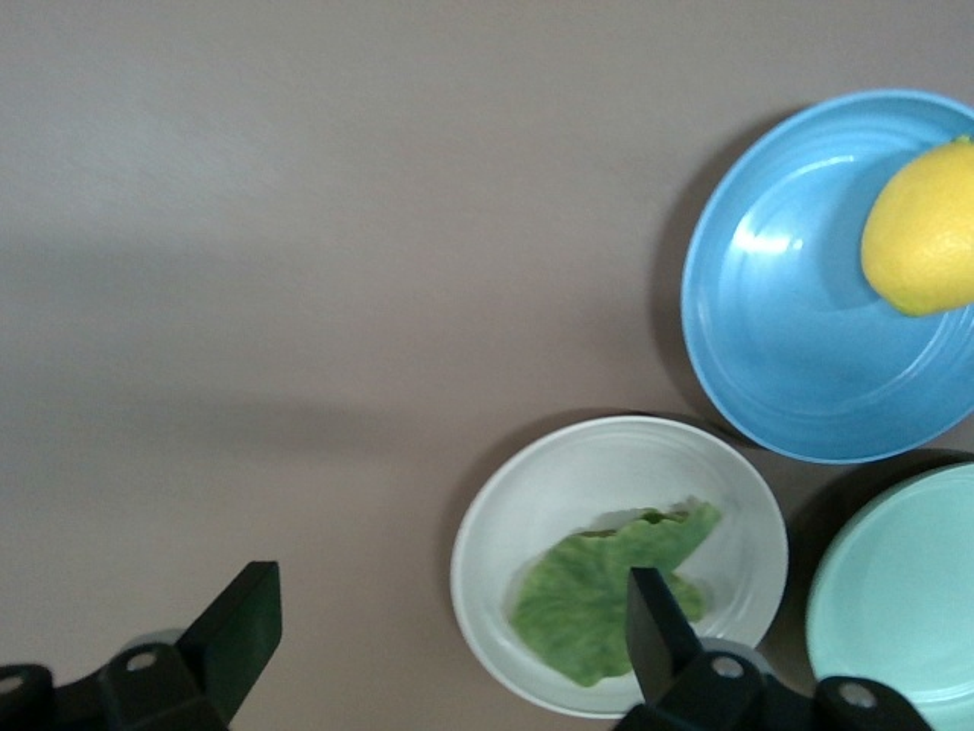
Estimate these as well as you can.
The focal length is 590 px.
If this photo were cut into a left photo and a right photo, which one, left or right, would the lemon mostly fit into?
A) left
B) right
B
To get the lemon centred in the shot as soon as possible, should the camera turn right or left?
A) right
B) left
A
Reading the photo row by row from the bottom, which of the green lettuce or the lemon would you reach first?
A) the green lettuce
B) the lemon
A
